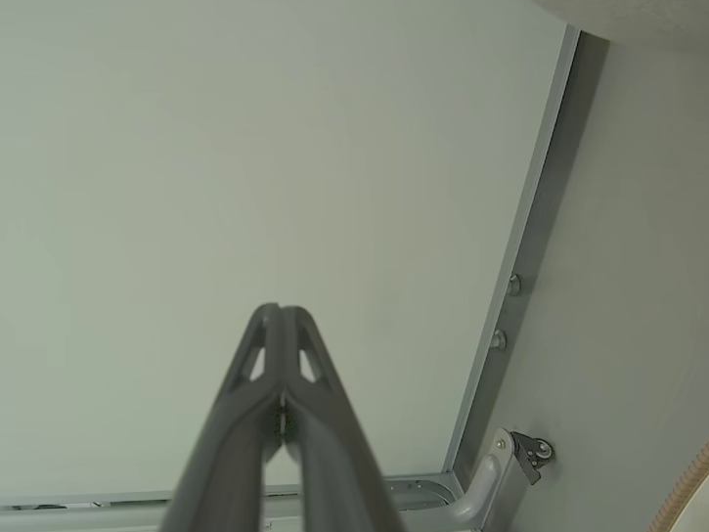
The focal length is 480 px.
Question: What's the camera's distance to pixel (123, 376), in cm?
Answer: About 70.4 centimeters from the camera.

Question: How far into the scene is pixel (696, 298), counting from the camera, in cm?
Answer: It's about 57.2 centimeters away.

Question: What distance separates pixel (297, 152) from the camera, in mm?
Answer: It's about 629 millimeters away.

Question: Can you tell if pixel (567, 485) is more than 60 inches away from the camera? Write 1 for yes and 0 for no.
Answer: 0

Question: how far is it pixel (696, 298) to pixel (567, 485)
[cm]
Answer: That's roughly 34.8 centimeters.

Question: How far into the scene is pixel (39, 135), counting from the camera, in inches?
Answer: I'd say 20.8 inches.

